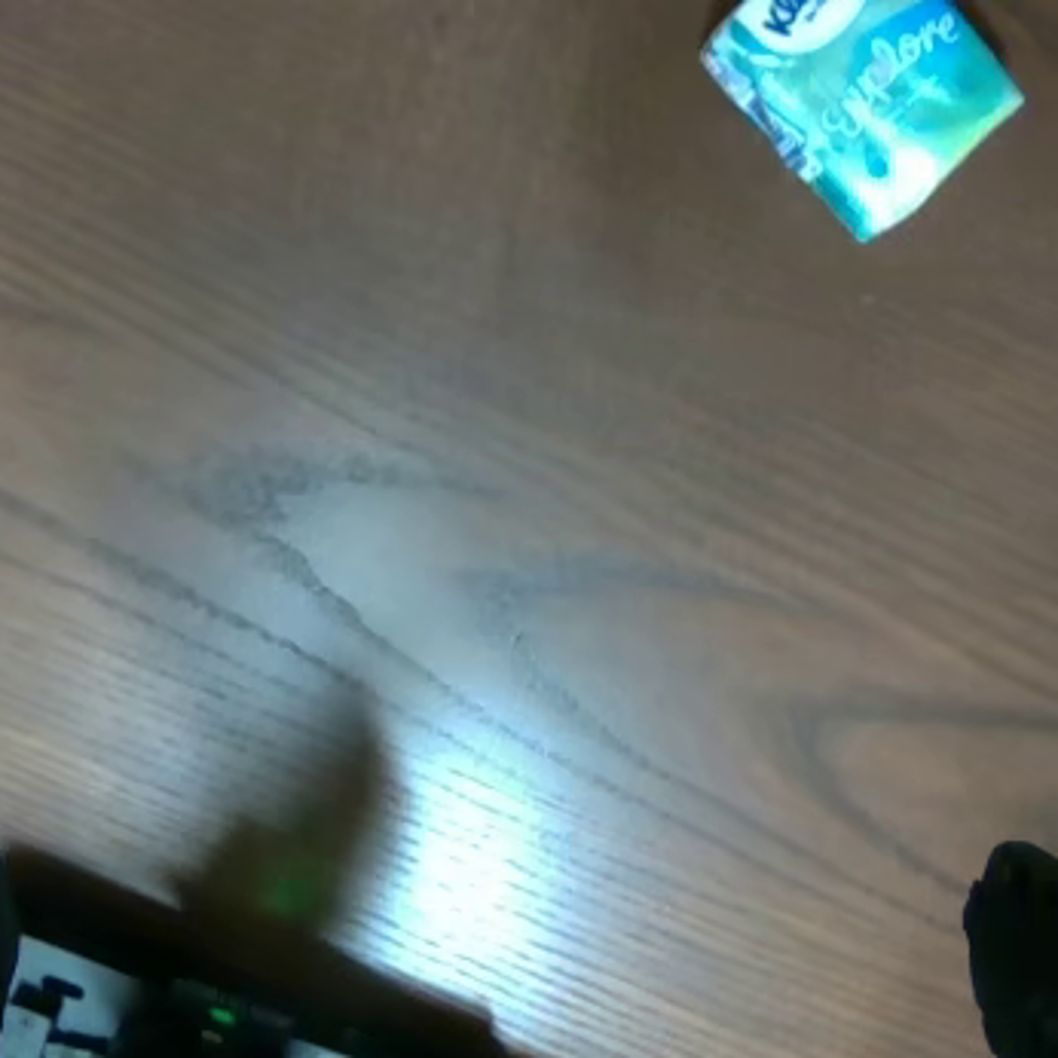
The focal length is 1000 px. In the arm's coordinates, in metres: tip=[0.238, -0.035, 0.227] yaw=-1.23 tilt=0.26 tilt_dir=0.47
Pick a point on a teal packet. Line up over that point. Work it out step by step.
Teal packet: pixel (873, 87)
Where the gripper would land: (498, 513)
Gap right in the image ≈ 0.100 m
Gap up in the image ≈ 0.125 m
Image right, in the arm's axes = (cos(yaw), sin(yaw)) = (cos(-1.23), sin(-1.23)) = (0.334, -0.942)
Image up, in the arm's axes = (-sin(yaw), cos(yaw)) = (0.942, 0.334)
Move = gap right × image right + gap up × image up = 0.100 × (0.334, -0.942) + 0.125 × (0.942, 0.334) = (0.151, -0.052) m
Goal = tip + move = (0.238, -0.035) + (0.151, -0.052) = (0.389, -0.087) m
Length of the move = √(0.151² + (-0.052)²) = 0.160 m
Lined up before the move (within 0.02 m)? 0.160 ≥ 0.02, so no
